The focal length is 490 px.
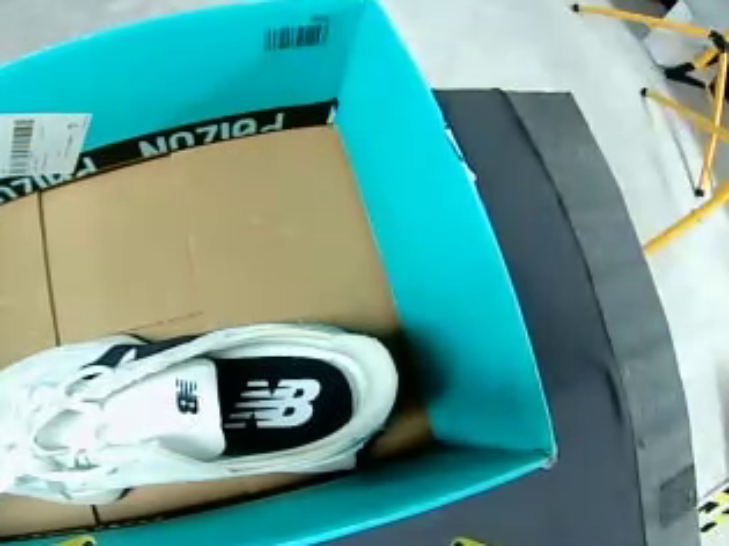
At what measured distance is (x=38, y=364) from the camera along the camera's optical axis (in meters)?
0.259

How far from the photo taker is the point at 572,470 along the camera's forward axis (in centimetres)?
36.5

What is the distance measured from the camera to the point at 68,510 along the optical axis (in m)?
0.265

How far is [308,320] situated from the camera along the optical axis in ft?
1.142

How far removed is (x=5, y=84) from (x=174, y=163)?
161 millimetres

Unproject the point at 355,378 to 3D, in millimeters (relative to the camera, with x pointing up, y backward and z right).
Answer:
(-59, -269, -5)

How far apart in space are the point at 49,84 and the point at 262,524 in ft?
0.932

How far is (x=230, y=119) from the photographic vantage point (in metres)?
0.352

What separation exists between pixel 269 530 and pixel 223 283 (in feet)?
0.650

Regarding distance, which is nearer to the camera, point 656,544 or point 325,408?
point 325,408

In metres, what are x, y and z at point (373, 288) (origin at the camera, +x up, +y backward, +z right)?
(-0.011, -0.365, 0.007)

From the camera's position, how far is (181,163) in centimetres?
36.8

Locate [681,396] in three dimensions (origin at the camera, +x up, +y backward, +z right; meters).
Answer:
(-0.106, -0.420, 0.338)

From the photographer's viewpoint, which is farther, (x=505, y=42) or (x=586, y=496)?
(x=505, y=42)

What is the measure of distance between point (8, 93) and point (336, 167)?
9.93 inches

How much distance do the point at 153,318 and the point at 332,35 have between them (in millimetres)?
235

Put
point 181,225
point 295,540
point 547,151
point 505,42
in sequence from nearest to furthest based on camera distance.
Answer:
point 295,540, point 181,225, point 547,151, point 505,42

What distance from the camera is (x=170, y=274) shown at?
339mm

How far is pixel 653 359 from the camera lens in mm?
422

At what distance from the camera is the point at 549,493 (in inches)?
13.93

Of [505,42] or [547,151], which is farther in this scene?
[505,42]

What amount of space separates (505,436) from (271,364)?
142 mm

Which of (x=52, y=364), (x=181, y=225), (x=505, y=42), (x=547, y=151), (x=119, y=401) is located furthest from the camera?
(x=505, y=42)
